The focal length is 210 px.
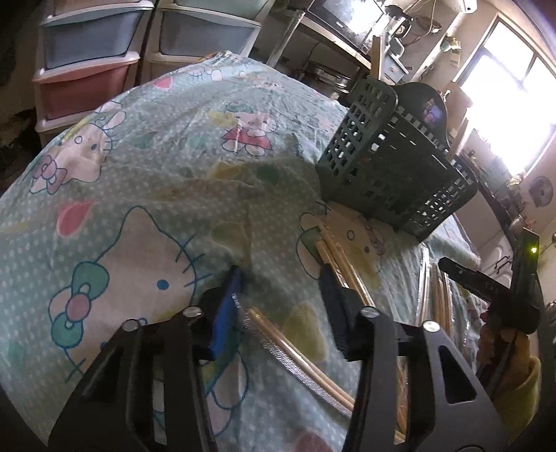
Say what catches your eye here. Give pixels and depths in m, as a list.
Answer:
- dark green utensil basket (392, 163): 0.163 m

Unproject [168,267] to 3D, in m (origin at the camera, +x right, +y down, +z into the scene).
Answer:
(-0.057, 0.024, 0.100)

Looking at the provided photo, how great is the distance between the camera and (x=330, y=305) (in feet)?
0.299

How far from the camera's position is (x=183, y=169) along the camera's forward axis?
14.5 cm

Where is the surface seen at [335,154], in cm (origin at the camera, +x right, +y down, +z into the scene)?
(5.7, -6.5, 19.7)

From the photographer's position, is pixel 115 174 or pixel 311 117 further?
pixel 311 117

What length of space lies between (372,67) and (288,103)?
199 millimetres

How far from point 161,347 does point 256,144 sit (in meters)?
0.190

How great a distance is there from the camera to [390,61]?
34.87 inches

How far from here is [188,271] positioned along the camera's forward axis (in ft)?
0.340

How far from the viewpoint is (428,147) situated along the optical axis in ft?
0.473

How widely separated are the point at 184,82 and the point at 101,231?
9.34 inches

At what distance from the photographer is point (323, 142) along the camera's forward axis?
27.9 cm

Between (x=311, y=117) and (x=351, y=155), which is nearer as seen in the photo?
(x=351, y=155)

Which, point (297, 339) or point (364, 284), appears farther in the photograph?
point (364, 284)

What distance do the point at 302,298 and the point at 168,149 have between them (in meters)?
0.150

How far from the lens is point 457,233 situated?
388mm

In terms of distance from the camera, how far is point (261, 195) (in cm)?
16.1
